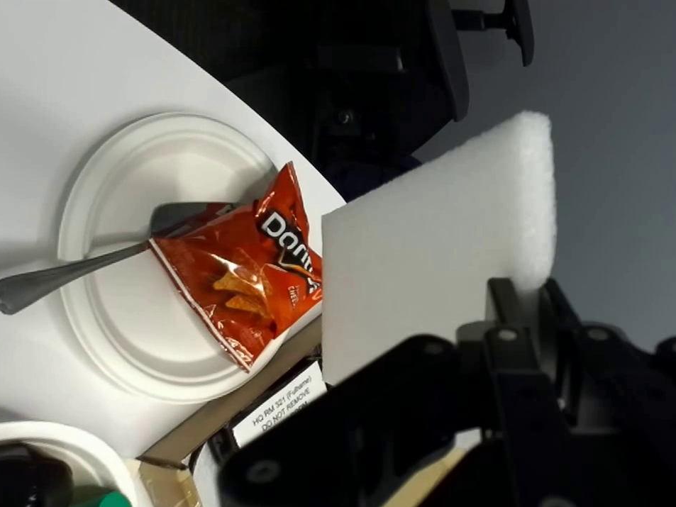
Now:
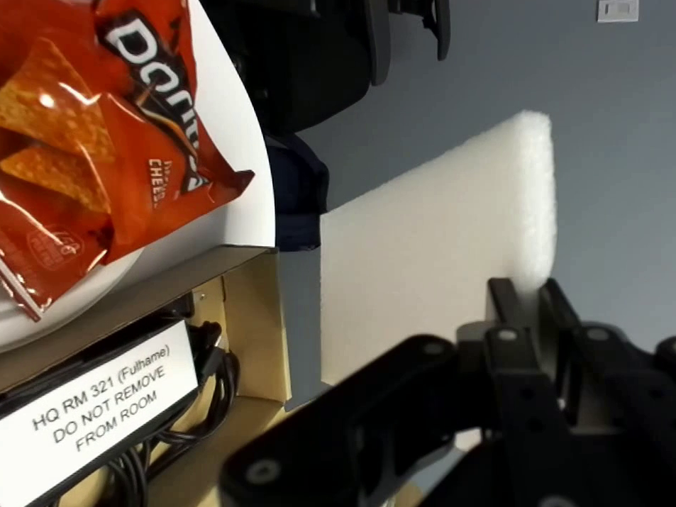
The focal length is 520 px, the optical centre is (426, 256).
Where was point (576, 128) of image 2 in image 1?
[670, 107]
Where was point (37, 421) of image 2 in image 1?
[254, 421]
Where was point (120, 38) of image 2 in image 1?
[268, 226]
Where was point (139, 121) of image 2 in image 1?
[281, 271]
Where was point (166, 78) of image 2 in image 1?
[291, 240]
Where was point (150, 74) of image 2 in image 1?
[283, 240]
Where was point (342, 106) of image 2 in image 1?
[438, 130]
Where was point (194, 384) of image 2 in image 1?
hidden
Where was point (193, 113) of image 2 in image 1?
[307, 253]
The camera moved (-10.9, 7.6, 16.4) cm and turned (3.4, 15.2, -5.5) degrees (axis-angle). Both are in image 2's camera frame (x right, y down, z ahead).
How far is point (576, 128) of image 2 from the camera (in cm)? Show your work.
In image 1: (670, 107)
Lens distortion: small
Corrected for the turn = (670, 107) rotated by (-3.4, -15.2, 5.5) degrees = (525, 166)
Parallax in x = 525 - 576 = -51 px
Pixels from centre = 525 - 426 = 99 px
Depth = (focal length * move right - pixels from centre * move ahead) / parallax = (520 * (-10.9) - 99 * 16.4) / (-51) = (-5668 - 1623.6) / (-51) = -7291.6 / (-51) = 143.0 cm
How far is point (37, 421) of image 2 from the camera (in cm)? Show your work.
In image 1: (254, 421)
Lens distortion: small
Corrected for the turn = (254, 421) rotated by (-3.4, -15.2, 5.5) degrees = (55, 455)
Parallax in y = 455 - 421 = 34 px
Pixels from centre = 455 - 256 = 199 px
Depth = (focal length * move down - pixels from centre * move ahead) / parallax = (520 * 7.6 - 199 * 16.4) / 34 = (3952 - 3263.6) / 34 = 688.4 / 34 = 20.2 cm
